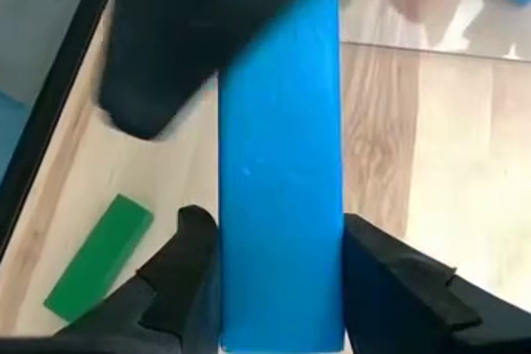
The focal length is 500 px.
Operator: Assuming the lens faces south, is the blue block at (281,213) west or east of the green bar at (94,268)?
Robot: west
Operator: Would taping a card over the left half of the image leave the green bar mostly uncovered?
Robot: no
